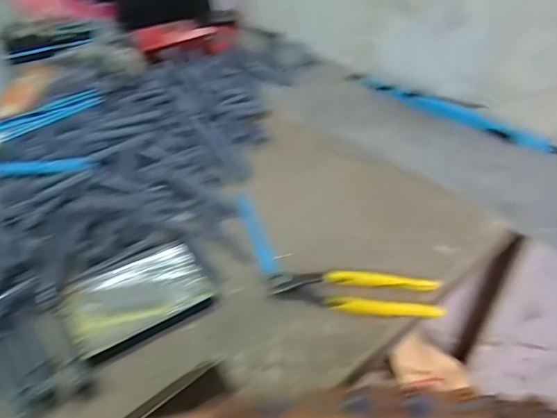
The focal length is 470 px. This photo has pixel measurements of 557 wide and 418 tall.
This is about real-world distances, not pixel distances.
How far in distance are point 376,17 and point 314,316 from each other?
1.803ft

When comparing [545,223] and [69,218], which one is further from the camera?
[545,223]

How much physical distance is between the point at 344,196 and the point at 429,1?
0.337m

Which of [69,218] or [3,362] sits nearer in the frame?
[3,362]

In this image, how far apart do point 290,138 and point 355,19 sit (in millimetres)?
298

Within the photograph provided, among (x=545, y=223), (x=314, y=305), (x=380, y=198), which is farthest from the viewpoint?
(x=545, y=223)

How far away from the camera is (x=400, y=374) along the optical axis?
0.916 metres

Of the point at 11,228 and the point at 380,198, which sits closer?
the point at 11,228

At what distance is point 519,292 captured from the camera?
0.792 m

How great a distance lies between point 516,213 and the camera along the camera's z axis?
28.16 inches

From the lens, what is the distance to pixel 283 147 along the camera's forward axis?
2.174 ft

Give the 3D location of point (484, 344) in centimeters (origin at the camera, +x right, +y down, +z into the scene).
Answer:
(39.1, 25.8, 89.8)

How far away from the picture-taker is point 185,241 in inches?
20.10

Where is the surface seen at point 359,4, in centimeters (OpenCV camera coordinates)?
(13.6, -34.3, 79.4)

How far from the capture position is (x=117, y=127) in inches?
24.05

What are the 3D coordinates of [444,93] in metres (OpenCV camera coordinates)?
(0.265, -0.185, 0.756)

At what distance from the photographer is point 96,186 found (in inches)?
21.05

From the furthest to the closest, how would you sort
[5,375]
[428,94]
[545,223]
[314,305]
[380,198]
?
[428,94]
[545,223]
[380,198]
[314,305]
[5,375]

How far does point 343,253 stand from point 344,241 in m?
0.016

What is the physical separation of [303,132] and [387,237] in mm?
185

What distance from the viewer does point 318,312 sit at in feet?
1.489

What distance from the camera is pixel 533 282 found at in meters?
0.760

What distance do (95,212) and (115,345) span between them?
15.7cm
